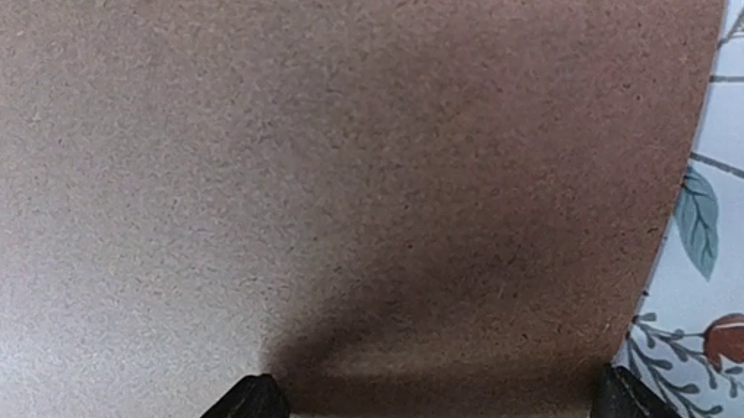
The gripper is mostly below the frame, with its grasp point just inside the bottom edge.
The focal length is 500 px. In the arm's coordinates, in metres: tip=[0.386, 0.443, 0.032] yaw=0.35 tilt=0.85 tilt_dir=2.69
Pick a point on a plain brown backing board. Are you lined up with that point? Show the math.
Plain brown backing board: at (331, 82)
Spot straight below the gripper: (439, 399)
Gap right in the image ≈ -0.005 m
Gap up in the image ≈ 0.064 m
Image right, in the arm's axes = (cos(yaw), sin(yaw)) = (cos(0.35), sin(0.35)) = (0.939, 0.343)
Image up, in the arm's axes = (-sin(yaw), cos(yaw)) = (-0.343, 0.939)
Move = gap right × image right + gap up × image up = -0.005 × (0.939, 0.343) + 0.064 × (-0.343, 0.939) = (-0.027, 0.058) m
New position = tip + move = (0.386, 0.443) + (-0.027, 0.058) = (0.359, 0.501) m
Distance to move = √((-0.027)² + 0.058²) = 0.064 m
Lined up (within 0.02 m)? 0.064 ≥ 0.02, so no
